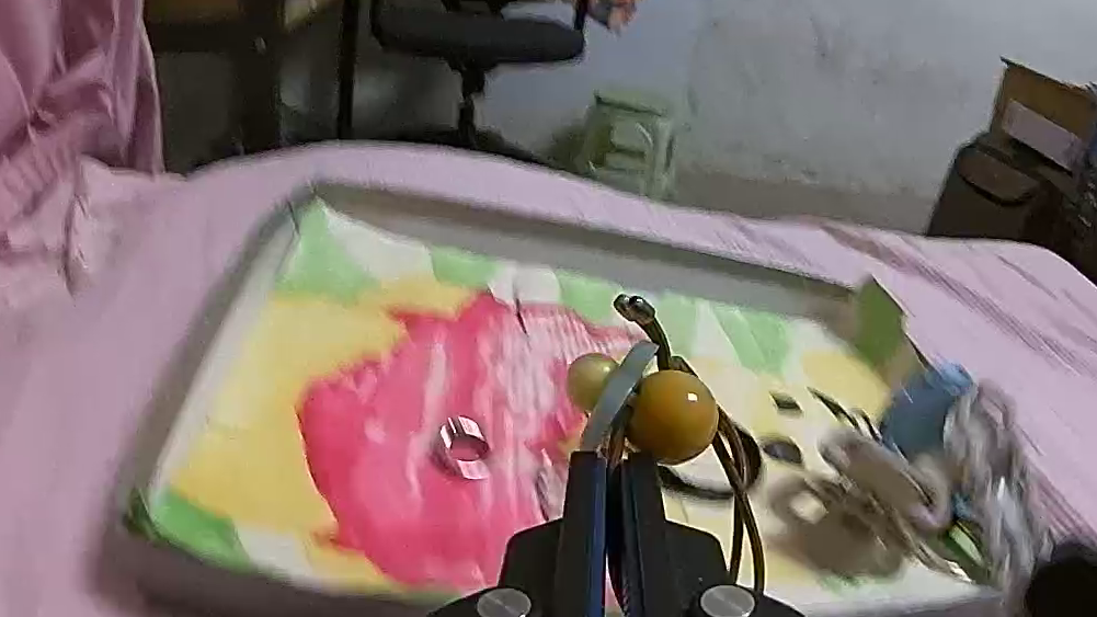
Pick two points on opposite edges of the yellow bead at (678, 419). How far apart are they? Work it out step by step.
True span ≈ 1.7 cm
Edge pixels: (634, 397), (713, 436)
Span in the image = sqrt((713 - 634)^2 + (436 - 397)^2) = 88 px
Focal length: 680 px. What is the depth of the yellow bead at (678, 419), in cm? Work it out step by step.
Depth = focal length * true span / span in the image = 680 * 1.7 / 88 = 13.1 cm
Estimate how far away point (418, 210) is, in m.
0.36
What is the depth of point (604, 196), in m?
0.55
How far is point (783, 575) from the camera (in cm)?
23.4
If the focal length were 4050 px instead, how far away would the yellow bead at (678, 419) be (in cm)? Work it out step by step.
Depth = focal length * true span / span in the image = 4050 * 1.7 / 88 = 78.2 cm
